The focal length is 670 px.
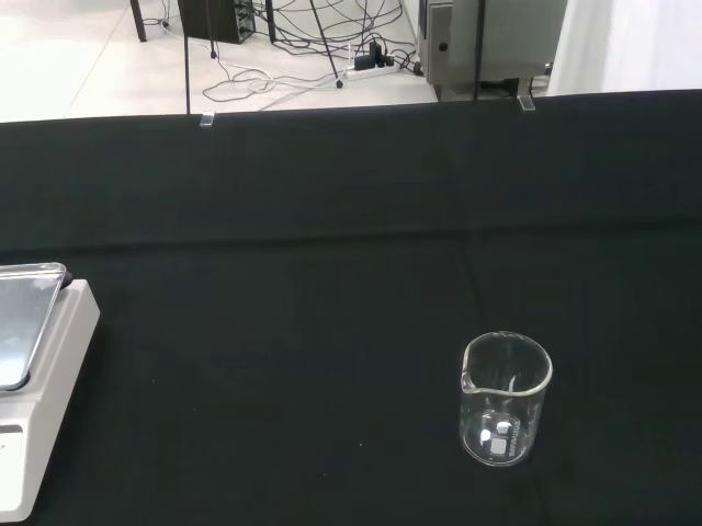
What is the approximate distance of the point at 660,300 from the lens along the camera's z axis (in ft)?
2.34

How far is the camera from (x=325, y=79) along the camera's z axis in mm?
2562

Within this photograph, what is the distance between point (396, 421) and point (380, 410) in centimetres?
1.9

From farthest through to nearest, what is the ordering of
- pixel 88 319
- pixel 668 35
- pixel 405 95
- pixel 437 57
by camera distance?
pixel 405 95, pixel 437 57, pixel 668 35, pixel 88 319

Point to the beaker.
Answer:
[505,400]

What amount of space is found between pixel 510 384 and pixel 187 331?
0.33 m

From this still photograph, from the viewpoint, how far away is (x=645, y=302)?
2.329 feet

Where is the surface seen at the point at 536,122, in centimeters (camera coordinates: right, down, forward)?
(27.2, -21.2, 100.4)

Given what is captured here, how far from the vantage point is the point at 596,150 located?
37.01 inches

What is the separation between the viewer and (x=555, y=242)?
2.590ft

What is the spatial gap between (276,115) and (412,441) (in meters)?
0.61

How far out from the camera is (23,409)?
55.2 cm

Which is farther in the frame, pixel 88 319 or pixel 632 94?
pixel 632 94

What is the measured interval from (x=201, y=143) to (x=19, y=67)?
2.11 metres

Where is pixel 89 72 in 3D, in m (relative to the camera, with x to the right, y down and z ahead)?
(-1.029, -0.745, 2.629)

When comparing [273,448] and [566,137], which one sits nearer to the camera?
[273,448]

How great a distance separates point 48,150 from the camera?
964mm

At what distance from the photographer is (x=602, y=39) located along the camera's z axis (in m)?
1.62
